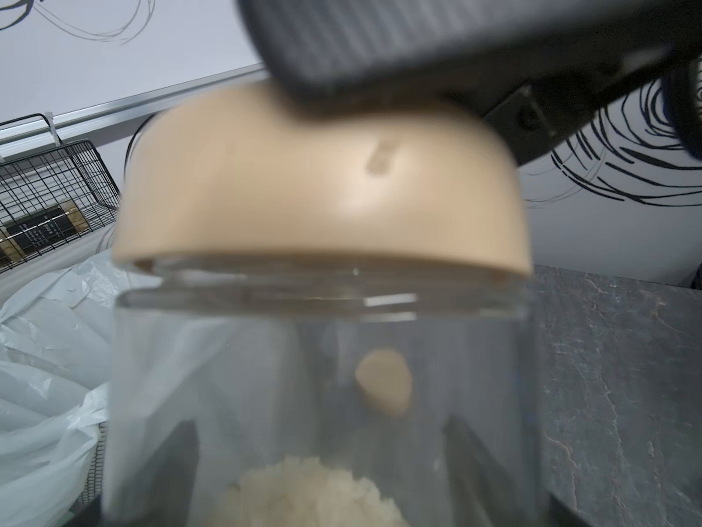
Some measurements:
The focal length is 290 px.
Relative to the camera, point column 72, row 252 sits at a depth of 306 millimetres.
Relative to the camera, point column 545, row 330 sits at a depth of 468 millimetres.
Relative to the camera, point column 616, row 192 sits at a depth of 522 millimetres.
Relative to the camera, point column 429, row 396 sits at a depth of 72 millimetres.
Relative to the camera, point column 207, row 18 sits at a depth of 539 millimetres.
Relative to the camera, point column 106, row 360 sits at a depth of 282 millimetres.
